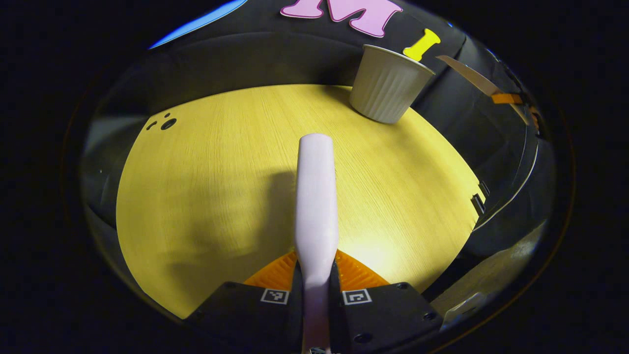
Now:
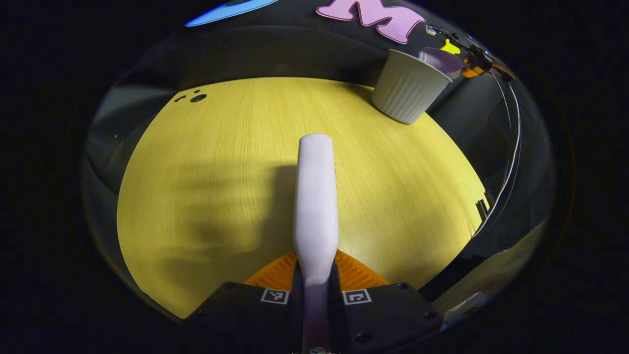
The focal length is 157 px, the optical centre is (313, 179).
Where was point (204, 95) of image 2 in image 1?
[174, 119]
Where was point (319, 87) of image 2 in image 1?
[293, 94]
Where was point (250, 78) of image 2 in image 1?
[221, 92]
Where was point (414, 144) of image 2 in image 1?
[399, 144]
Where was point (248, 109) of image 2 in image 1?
[220, 130]
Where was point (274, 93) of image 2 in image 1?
[246, 106]
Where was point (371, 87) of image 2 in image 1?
[349, 87]
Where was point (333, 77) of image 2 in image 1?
[307, 81]
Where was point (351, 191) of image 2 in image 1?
hidden
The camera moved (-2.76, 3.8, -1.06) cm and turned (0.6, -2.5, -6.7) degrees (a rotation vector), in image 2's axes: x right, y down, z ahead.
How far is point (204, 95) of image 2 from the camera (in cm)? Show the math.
Match in image 1: (174, 119)
Lens distortion: too large to triangulate
Depth by eye: about 30.6 cm
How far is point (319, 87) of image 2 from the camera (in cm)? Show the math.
Match in image 1: (293, 94)
Lens distortion: too large to triangulate
Depth by eye: about 42.2 cm
